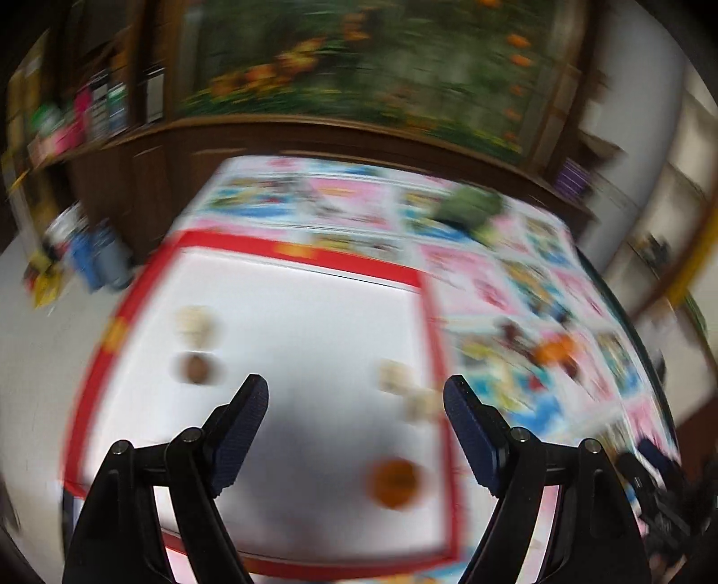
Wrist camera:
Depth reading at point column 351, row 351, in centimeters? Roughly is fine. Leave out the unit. 21
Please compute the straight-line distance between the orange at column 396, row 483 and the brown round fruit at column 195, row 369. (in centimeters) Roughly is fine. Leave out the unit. 15
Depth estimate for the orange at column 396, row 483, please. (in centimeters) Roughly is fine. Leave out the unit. 15
